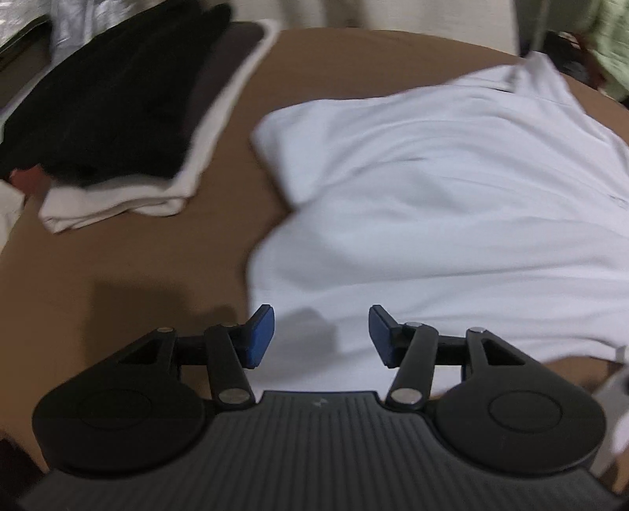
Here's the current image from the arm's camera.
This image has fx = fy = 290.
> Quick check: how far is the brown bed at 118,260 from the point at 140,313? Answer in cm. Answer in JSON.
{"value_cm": 7.2}
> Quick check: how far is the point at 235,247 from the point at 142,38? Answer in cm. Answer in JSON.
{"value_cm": 30.3}
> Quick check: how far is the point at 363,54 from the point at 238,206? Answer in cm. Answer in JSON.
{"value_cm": 35.8}
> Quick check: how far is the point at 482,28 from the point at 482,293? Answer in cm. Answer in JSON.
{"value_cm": 71.2}
